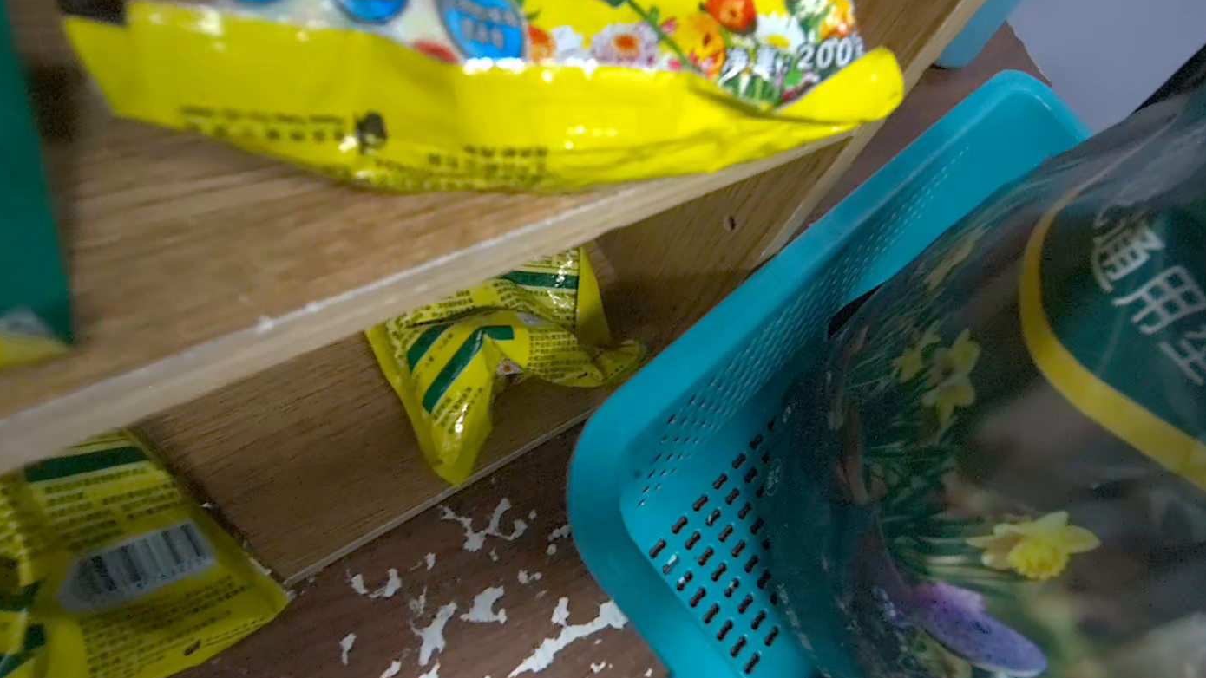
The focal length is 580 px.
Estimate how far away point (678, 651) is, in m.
0.15
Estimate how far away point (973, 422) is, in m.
0.14
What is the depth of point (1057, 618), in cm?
14.0
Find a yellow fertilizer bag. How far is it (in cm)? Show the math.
Position in the image: (437, 35)
Edge pixels: (69, 38), (862, 38)
Span in the image = 862 − 69 = 793 px
Physical span ≈ 10.5 cm
Distance from the camera = focal length × physical span ÷ span in the image = 580 × 10.5 ÷ 793 = 7.7 cm
